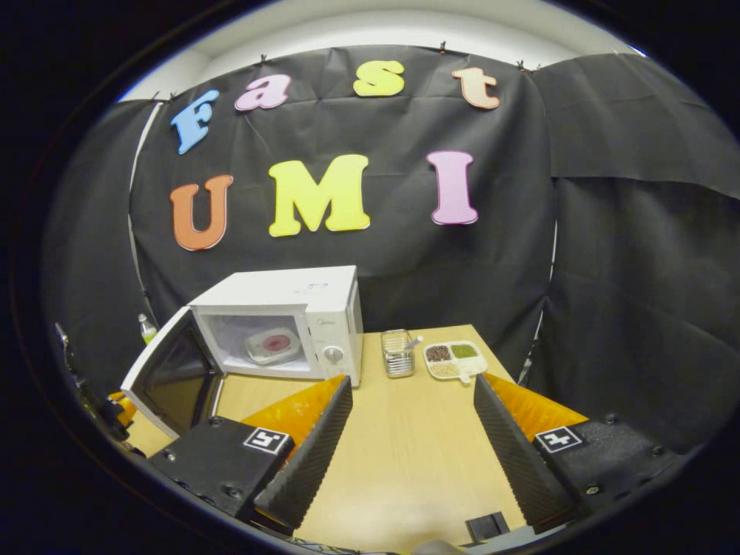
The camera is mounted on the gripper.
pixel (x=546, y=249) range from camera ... 831 millimeters.
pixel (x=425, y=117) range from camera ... 730 millimeters.
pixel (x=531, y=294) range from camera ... 892 millimeters.
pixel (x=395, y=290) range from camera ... 905 millimeters.
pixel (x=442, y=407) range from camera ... 456 millimeters.
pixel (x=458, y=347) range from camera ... 656 millimeters.
